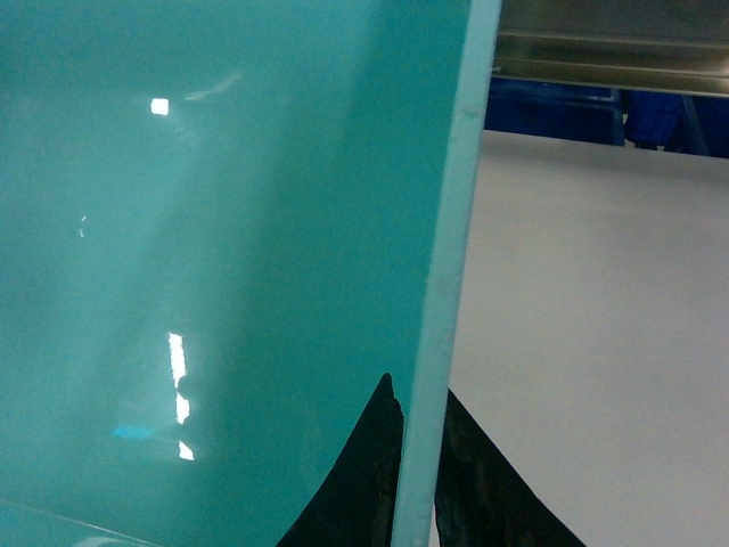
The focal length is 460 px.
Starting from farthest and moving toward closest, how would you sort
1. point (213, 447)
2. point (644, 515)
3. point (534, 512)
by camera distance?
point (644, 515), point (213, 447), point (534, 512)

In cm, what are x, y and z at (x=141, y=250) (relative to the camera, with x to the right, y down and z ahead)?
(-9.0, -1.3, 17.7)

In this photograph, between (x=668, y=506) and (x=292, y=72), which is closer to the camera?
(x=292, y=72)

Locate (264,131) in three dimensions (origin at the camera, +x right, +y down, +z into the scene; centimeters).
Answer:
(-4.2, -5.8, 17.4)

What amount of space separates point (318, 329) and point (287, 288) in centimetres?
1.9

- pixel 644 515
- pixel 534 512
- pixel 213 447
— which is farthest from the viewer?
pixel 644 515

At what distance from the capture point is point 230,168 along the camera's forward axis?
17.5 centimetres

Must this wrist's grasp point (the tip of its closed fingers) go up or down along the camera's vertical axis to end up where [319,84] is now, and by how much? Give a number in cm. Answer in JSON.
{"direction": "up", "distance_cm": 9.7}

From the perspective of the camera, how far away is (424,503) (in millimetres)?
69

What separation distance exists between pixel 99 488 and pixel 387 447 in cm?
14.5

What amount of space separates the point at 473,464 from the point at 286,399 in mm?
97

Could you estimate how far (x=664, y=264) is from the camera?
1.215 feet

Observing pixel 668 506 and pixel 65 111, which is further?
pixel 668 506

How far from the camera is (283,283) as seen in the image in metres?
0.165

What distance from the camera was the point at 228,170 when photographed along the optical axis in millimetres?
175

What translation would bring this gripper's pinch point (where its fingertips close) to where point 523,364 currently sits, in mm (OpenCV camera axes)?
(104, 38, 244)

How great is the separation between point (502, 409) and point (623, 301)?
0.133 metres

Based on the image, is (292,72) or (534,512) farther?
(292,72)

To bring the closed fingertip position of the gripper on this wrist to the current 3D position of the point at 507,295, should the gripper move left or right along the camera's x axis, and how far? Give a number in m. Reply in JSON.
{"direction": "right", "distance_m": 0.098}

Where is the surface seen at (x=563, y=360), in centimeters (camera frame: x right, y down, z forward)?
(14.4, 5.9, 34.6)

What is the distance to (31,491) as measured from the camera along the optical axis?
170 millimetres

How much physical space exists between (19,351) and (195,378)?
7.5 cm

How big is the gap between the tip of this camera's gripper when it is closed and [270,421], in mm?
76

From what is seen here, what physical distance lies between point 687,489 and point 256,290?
11.99 inches

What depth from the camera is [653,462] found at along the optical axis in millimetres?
303

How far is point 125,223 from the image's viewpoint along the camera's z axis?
0.179 metres

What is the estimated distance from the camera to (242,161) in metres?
0.174
